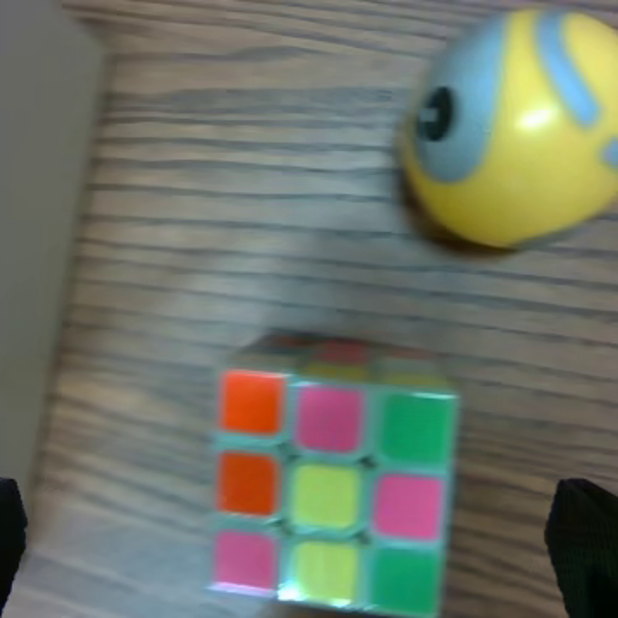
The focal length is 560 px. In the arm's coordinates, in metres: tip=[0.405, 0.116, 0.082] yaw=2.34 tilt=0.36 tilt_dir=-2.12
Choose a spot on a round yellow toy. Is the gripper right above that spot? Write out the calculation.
Round yellow toy: pixel (527, 127)
Spot straight below the gripper: (291, 444)
Error right in the picture: about 0.050 m
Error up in the picture: about 0.072 m
Picture right, in the arm's axes = (cos(yaw), sin(yaw)) = (cos(2.34), sin(2.34)) = (-0.696, 0.718)
Picture up, in the arm's axes = (-sin(yaw), cos(yaw)) = (-0.718, -0.696)
Move = error right * picture right + error up * picture up = 0.050 * (-0.696, 0.718) + 0.072 * (-0.718, -0.696) = (-0.086, -0.014) m
New position = tip + move = (0.405, 0.116) + (-0.086, -0.014) = (0.319, 0.102) m
Distance to move = sqrt((-0.086)^2 + (-0.014)^2) = 0.087 m
Lined up (within 0.02 m)? 0.087 >= 0.02, so no
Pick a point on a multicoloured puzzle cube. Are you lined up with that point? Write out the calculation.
Multicoloured puzzle cube: pixel (337, 411)
Spot straight below the gripper: (291, 444)
Error right in the picture: about 0.010 m
Error up in the picture: about 0.009 m
Picture right, in the arm's axes = (cos(yaw), sin(yaw)) = (cos(2.34), sin(2.34)) = (-0.696, 0.718)
Picture up, in the arm's axes = (-sin(yaw), cos(yaw)) = (-0.718, -0.696)
Move = error right * picture right + error up * picture up = 0.010 * (-0.696, 0.718) + 0.009 * (-0.718, -0.696) = (-0.013, 0.001) m
New position = tip + move = (0.405, 0.116) + (-0.013, 0.001) = (0.392, 0.117) m
Distance to move = sqrt((-0.013)^2 + 0.001^2) = 0.013 m
Lined up (within 0.02 m)? 0.013 < 0.02, so yes
